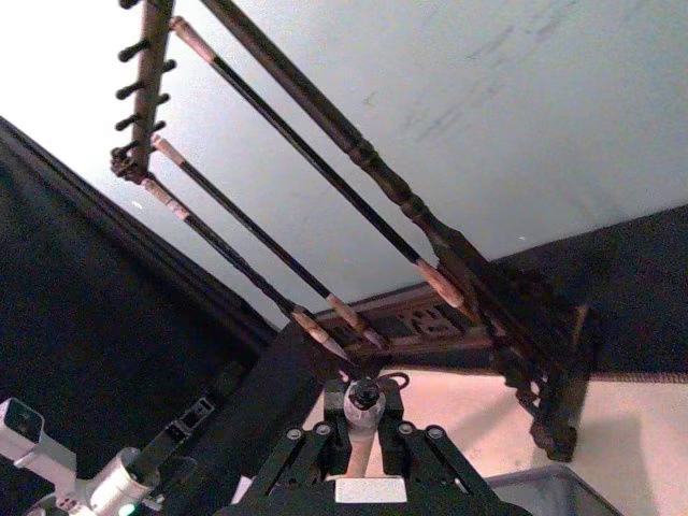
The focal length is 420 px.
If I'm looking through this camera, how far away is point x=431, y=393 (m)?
0.383 metres
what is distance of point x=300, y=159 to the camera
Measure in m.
0.530 metres
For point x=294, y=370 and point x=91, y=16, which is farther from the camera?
point x=294, y=370
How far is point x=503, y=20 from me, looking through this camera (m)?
0.289 metres
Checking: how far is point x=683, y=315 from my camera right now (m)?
0.249 metres
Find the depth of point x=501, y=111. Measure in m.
0.340 metres
